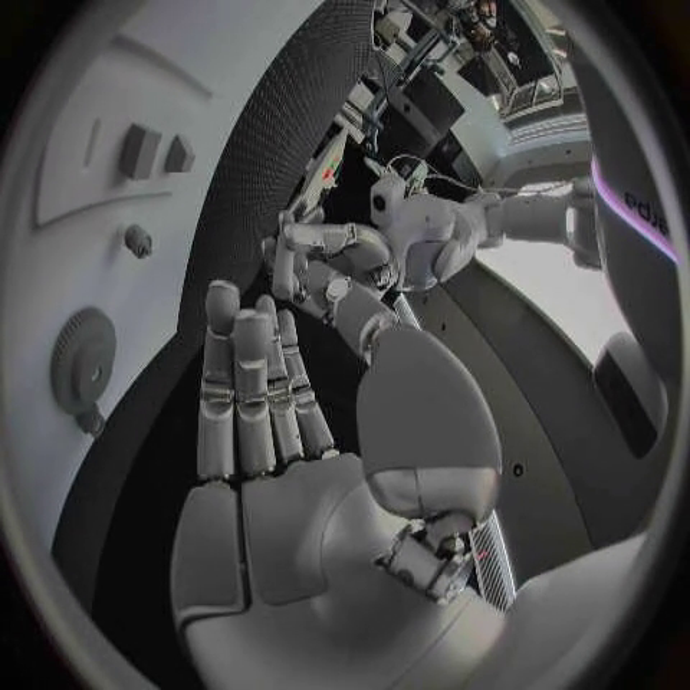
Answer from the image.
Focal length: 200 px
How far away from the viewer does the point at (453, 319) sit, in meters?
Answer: It's 1.896 m away.
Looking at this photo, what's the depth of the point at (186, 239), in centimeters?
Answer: 15.1 cm or so.
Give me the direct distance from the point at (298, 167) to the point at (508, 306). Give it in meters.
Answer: Somewhere around 1.896 m.
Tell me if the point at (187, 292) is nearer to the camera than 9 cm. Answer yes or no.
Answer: No.
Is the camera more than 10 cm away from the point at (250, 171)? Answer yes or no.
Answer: Yes.
